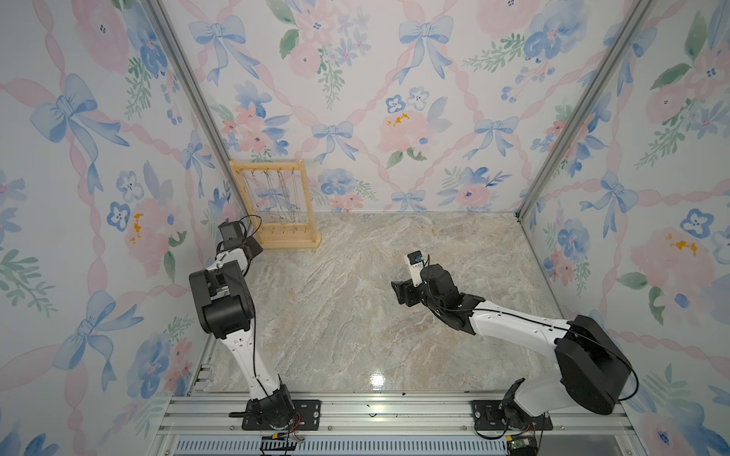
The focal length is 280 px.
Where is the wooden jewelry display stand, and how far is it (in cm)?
(300, 236), 112.8 cm
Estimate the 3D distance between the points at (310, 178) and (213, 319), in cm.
71.7
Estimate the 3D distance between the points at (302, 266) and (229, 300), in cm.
50.5
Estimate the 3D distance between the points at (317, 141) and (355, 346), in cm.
71.0
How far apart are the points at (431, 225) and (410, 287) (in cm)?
49.7
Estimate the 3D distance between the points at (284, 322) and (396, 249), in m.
0.488
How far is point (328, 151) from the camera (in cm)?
104.0
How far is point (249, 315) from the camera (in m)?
0.568
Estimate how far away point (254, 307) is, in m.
0.596
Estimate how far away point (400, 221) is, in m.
1.215
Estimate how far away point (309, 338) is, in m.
0.890
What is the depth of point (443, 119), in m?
0.946
